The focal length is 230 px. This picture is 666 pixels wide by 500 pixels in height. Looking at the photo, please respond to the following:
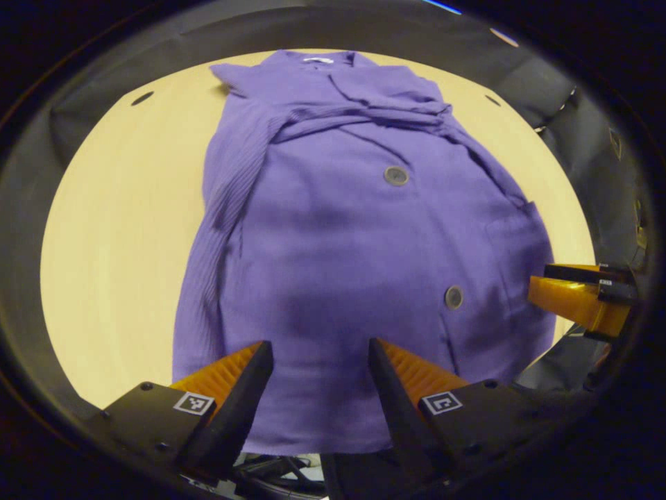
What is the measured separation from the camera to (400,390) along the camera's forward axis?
3.41 inches

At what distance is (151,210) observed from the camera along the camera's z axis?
180 millimetres

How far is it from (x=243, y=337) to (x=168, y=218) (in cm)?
15.6

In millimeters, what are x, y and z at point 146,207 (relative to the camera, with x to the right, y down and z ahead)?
(-209, -57, 180)

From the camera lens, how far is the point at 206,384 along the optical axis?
85 millimetres

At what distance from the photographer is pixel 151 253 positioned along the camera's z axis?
0.170 metres

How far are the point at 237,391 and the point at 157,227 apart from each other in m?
0.197

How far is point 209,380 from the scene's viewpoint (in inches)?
3.49

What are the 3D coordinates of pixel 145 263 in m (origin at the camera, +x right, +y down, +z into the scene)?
(-0.192, 0.014, 0.167)

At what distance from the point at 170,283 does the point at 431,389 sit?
0.228 metres

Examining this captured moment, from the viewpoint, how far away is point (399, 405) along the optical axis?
2.97 inches

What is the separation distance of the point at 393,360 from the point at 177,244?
0.216 m

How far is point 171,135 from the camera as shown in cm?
20.4

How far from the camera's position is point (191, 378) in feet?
0.282

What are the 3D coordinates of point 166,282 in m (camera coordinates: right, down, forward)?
(-0.159, 0.034, 0.167)

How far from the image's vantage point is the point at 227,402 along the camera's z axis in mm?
73
